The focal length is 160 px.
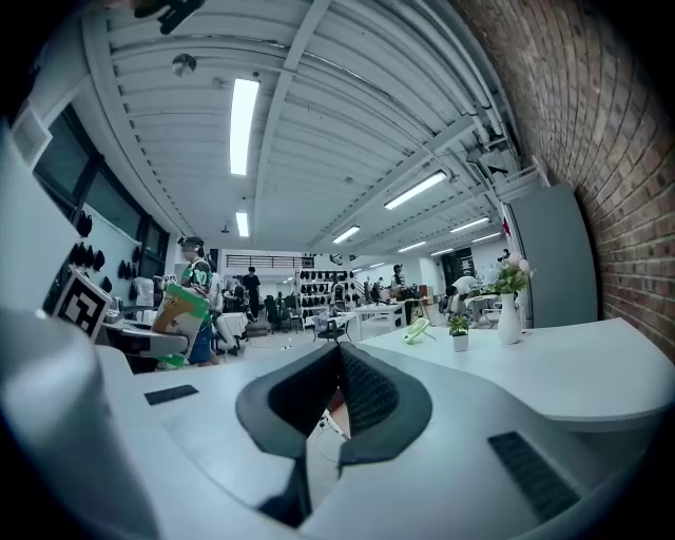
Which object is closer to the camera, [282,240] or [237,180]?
[237,180]

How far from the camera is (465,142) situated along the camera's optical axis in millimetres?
1599

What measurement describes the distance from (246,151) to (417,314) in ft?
13.971

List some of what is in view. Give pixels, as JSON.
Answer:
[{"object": "box", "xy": [180, 311]}]

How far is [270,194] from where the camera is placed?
270.0 cm

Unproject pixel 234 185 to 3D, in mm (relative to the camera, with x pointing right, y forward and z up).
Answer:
(-1805, 2280, 1403)

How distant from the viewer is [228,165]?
1822 millimetres

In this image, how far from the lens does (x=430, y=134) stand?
1579 millimetres

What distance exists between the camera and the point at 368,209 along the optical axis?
11.719 feet

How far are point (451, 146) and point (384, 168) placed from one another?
1.097m

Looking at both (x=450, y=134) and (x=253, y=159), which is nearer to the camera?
(x=450, y=134)

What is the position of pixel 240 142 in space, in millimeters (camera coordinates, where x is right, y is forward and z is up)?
(-990, 1211, 1242)

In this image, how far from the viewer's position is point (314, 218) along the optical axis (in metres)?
3.910

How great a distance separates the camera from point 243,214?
256.5 centimetres

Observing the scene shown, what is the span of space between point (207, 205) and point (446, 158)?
4.502 meters

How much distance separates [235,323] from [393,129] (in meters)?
3.772

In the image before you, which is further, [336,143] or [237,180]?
[237,180]

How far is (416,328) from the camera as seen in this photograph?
0.764 m
